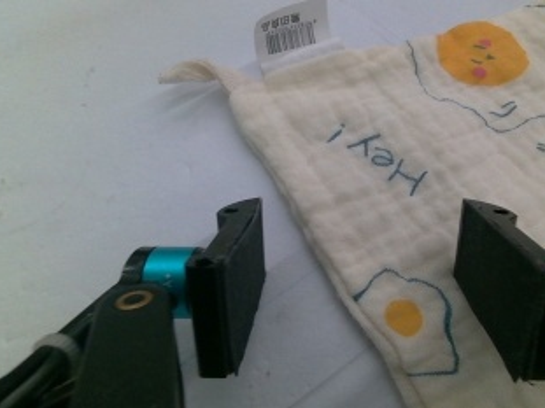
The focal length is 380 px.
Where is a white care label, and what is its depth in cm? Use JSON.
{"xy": [291, 30], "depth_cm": 15.6}
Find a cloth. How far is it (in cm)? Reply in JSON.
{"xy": [524, 112], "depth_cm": 13.9}
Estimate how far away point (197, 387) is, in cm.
9.4
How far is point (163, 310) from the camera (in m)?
0.060
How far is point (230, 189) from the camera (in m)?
0.121
